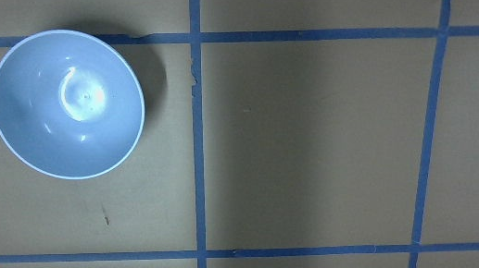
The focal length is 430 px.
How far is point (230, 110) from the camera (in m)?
0.44
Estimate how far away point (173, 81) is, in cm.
43.2
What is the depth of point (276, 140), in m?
0.45
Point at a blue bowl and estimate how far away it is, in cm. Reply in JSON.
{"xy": [67, 97], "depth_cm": 43.1}
